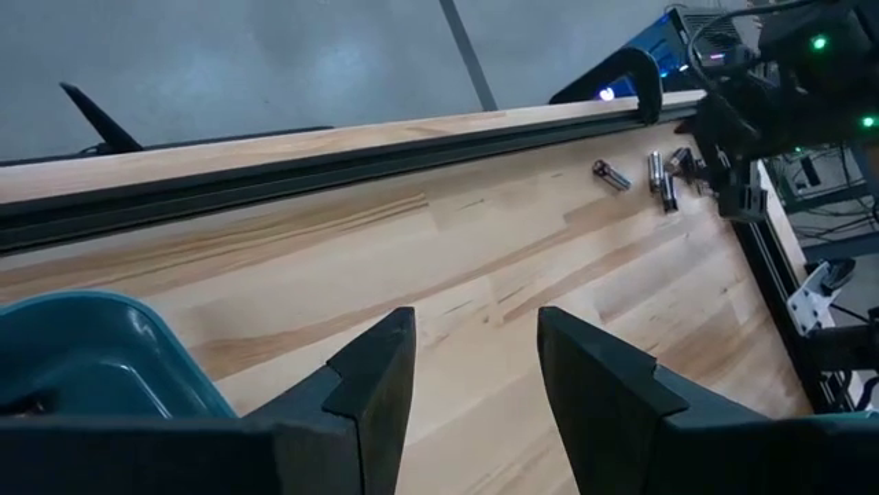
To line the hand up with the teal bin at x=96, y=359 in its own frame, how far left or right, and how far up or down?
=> left 0.184 meters, then down 0.071 meters
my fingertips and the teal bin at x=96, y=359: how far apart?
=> 0.218 meters
